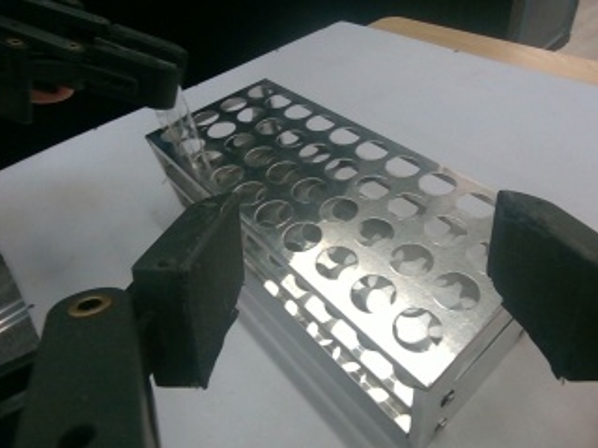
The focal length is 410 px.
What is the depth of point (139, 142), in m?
0.411
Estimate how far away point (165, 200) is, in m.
0.339
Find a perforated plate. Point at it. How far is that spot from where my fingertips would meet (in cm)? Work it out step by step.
Where the fingertips would meet: pixel (369, 247), depth ≈ 11.2 cm
Perforated plate: pixel (367, 219), depth ≈ 19.4 cm
Ahead = object depth − fingertip depth = 19.4 − 11.2 = 8.2 cm
Right of the fingertips ≈ 0.5 cm
Down from the fingertips ≈ -0.9 cm
Total distance = √(ahead² + right² + down²) = √(8.2² + 0.5² + (-0.9)²) = 8.3 cm
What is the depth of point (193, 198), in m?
0.261
